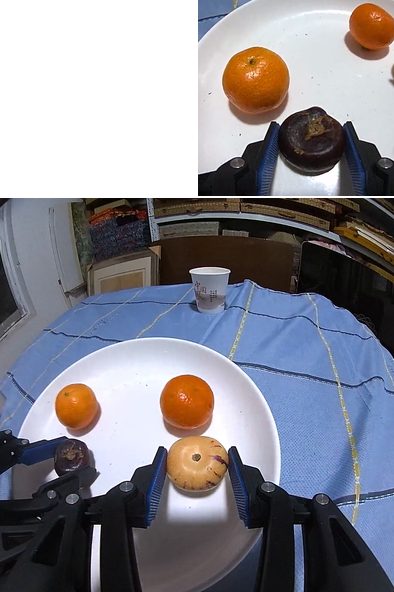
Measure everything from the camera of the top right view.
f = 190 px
Would a 0.76 in slot accommodate the mangosteen near column 312, row 141 widthwise? Write 1 for yes and 0 for no.
0
hey which is further back, the white plate near column 313, row 6 or the mangosteen near column 312, row 141
the white plate
